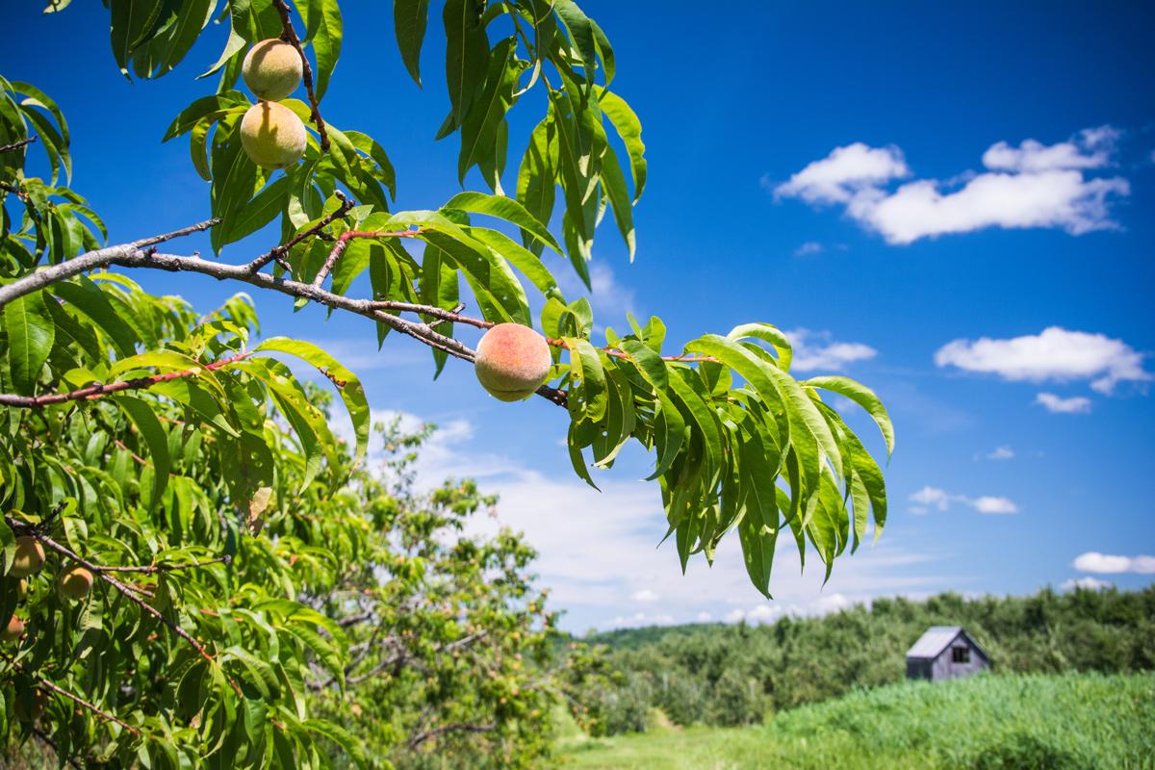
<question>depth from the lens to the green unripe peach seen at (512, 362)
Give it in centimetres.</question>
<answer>Approximately 62.0 cm.</answer>
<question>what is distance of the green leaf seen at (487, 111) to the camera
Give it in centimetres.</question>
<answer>It's about 64.3 cm away.</answer>
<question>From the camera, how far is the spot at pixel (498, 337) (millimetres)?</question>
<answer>622 mm, roughly.</answer>
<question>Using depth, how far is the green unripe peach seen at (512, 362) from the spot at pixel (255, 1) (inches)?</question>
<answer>It's about 12.4 in.</answer>
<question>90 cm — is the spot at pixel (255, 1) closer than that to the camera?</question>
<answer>Yep</answer>
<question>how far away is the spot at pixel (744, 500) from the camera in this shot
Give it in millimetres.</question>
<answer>Maybe 645 mm.</answer>
